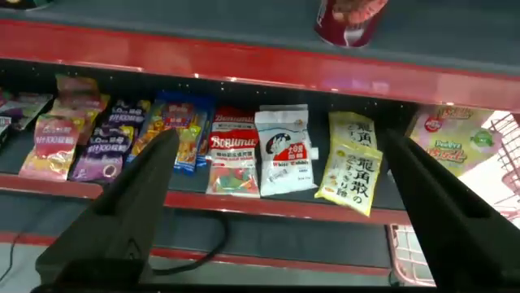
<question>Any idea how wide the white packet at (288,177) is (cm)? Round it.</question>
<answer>Just about 12 centimeters.</answer>
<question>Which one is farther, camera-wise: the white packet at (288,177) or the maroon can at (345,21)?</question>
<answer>That's the white packet.</answer>
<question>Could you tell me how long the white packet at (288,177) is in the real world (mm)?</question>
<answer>Around 206 millimeters, longest side.</answer>
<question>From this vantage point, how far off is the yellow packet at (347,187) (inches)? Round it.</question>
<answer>It's roughly 25 inches from the lens.</answer>
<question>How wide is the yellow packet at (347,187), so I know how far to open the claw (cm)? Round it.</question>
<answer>That'd be about 13 centimeters.</answer>
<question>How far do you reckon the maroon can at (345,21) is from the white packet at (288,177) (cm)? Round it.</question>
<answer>roughly 43 centimeters</answer>
